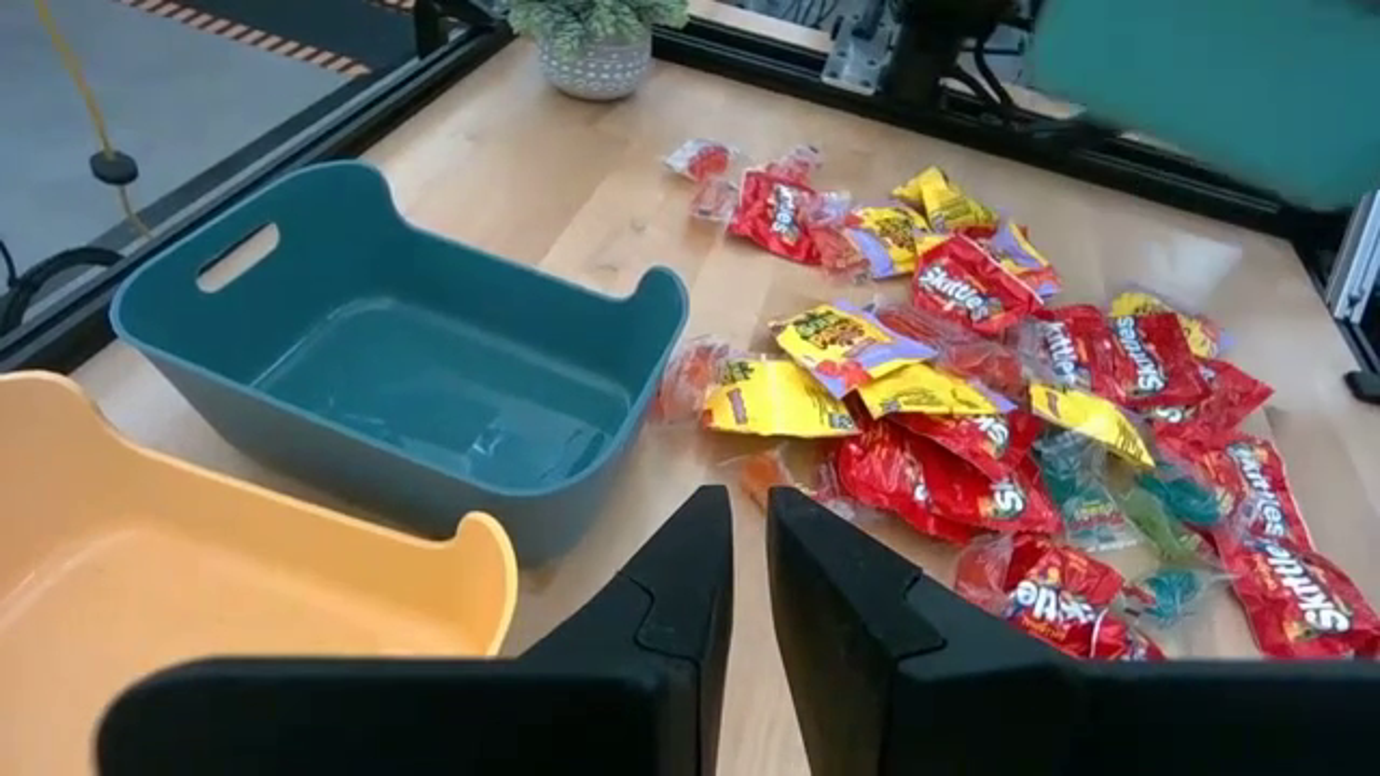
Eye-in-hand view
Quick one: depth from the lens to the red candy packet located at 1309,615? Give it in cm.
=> That's 32.1 cm.
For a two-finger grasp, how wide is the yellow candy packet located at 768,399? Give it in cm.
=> I'd put it at 6.9 cm.
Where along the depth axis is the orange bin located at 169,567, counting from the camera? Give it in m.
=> Roughly 0.271 m.
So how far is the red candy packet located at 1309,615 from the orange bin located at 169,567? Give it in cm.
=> The distance is about 49.5 cm.
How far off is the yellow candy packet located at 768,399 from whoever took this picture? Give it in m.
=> I'd estimate 0.362 m.
